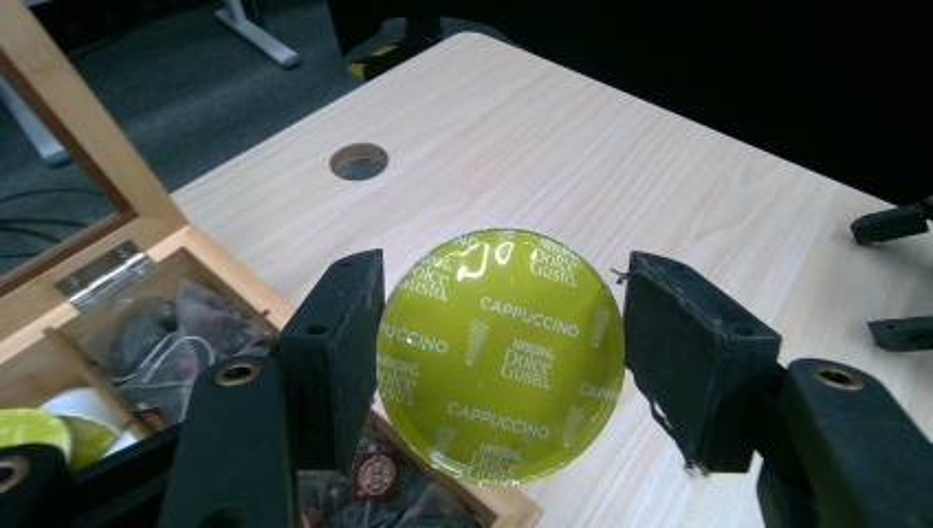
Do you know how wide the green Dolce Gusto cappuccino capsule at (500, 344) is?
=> It measures about 46 millimetres.
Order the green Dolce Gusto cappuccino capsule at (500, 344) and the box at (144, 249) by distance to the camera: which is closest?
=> Going with the green Dolce Gusto cappuccino capsule.
